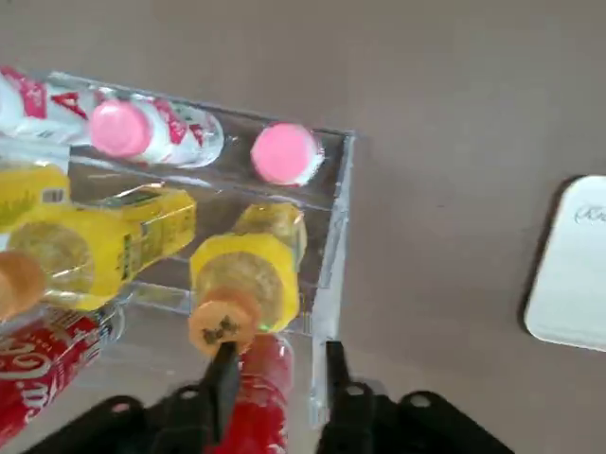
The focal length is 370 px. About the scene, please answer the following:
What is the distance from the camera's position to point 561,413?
0.513m

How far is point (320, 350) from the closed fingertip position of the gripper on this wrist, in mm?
138

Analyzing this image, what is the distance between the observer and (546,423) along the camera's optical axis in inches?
20.34

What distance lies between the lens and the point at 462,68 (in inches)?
16.89

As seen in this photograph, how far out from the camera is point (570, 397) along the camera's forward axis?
0.508 metres

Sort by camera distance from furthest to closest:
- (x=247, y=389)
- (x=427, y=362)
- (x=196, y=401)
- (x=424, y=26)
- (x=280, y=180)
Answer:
(x=427, y=362) > (x=424, y=26) > (x=280, y=180) > (x=247, y=389) > (x=196, y=401)

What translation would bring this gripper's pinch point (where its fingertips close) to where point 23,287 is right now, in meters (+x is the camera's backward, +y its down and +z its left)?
(-0.010, -0.028, 0.120)

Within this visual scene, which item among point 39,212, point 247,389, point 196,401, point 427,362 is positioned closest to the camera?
point 196,401

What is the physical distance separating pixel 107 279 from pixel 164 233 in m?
0.084

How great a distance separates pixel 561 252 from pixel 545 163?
11.7cm

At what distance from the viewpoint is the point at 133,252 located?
24.1 cm

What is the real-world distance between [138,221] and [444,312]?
0.401 meters

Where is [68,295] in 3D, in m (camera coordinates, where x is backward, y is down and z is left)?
(-0.198, 0.036, 0.128)

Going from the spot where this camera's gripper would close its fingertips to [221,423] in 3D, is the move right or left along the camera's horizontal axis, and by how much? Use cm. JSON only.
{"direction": "left", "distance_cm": 1.9}

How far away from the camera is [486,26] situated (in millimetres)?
419

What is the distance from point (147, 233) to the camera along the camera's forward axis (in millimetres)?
261

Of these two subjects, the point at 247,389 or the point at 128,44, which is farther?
the point at 128,44

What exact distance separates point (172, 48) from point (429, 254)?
405 mm

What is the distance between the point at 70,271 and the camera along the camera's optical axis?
19.4 centimetres

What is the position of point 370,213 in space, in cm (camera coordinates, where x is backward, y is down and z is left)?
(-46.4, -1.9, -8.4)

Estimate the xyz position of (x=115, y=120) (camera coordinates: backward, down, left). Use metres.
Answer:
(-0.259, -0.077, 0.134)

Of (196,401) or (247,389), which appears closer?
(196,401)

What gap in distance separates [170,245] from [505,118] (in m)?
0.405

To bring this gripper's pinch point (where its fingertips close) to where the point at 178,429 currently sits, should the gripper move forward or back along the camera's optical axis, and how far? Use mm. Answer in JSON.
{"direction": "back", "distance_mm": 66}

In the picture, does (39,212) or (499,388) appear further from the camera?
(499,388)

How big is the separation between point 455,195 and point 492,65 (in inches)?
6.16

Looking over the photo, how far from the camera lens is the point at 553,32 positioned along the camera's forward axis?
0.419m
